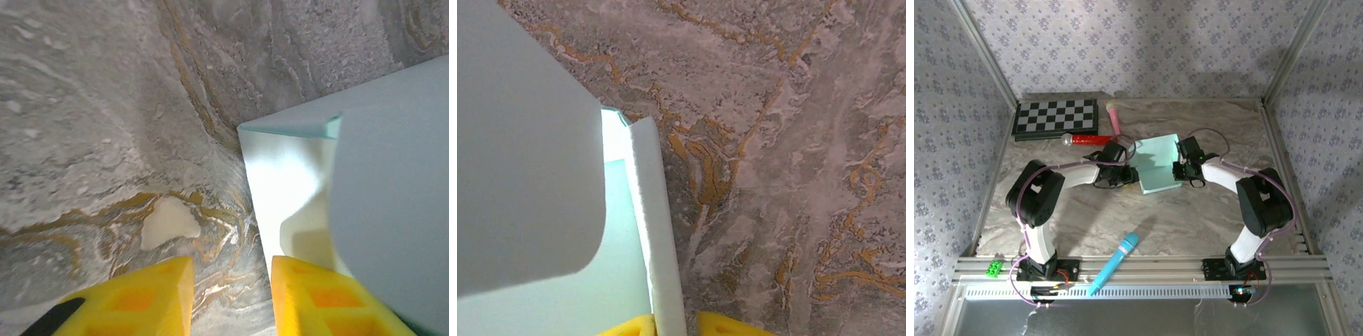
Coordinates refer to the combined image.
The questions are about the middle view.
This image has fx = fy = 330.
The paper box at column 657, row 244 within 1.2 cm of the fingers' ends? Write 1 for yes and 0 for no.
0

